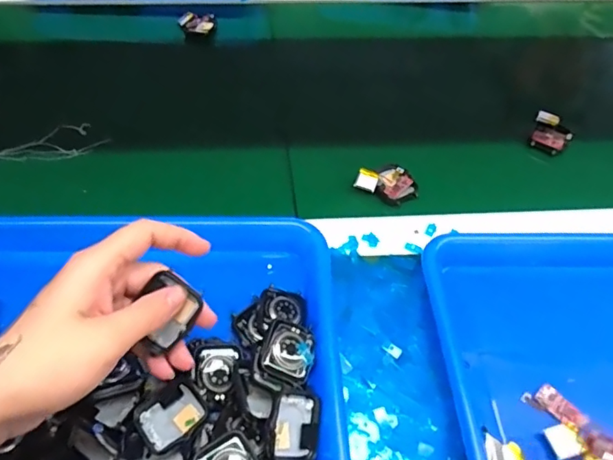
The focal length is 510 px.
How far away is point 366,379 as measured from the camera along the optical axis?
0.384m

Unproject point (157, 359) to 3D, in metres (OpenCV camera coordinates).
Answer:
(-0.091, 0.078, 0.314)

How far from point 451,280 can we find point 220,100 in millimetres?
397

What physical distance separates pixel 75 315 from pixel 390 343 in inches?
9.27

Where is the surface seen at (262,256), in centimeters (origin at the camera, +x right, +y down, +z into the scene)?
(-3.8, 2.1, 42.9)

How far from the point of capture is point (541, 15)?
0.931 m

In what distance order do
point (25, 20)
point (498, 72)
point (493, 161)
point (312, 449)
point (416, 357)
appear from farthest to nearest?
1. point (498, 72)
2. point (25, 20)
3. point (493, 161)
4. point (416, 357)
5. point (312, 449)

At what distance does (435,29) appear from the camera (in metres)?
0.777

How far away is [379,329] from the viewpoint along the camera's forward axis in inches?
16.18

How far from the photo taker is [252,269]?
42.8 cm

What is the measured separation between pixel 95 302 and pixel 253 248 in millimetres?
170

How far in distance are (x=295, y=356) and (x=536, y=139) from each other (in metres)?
0.362

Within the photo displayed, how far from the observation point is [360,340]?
40.2 centimetres

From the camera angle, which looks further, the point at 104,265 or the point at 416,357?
the point at 416,357

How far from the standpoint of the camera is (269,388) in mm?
355

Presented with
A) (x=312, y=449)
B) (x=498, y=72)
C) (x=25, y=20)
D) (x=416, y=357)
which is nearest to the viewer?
(x=312, y=449)

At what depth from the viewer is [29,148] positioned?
501mm

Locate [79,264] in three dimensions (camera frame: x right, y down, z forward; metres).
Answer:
(-0.126, 0.019, 0.279)

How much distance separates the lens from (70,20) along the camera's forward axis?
2.174 feet

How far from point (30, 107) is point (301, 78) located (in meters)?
0.363

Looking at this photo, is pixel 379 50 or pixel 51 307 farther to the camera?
pixel 379 50

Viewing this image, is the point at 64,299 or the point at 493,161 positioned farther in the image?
the point at 493,161

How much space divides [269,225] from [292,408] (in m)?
0.146
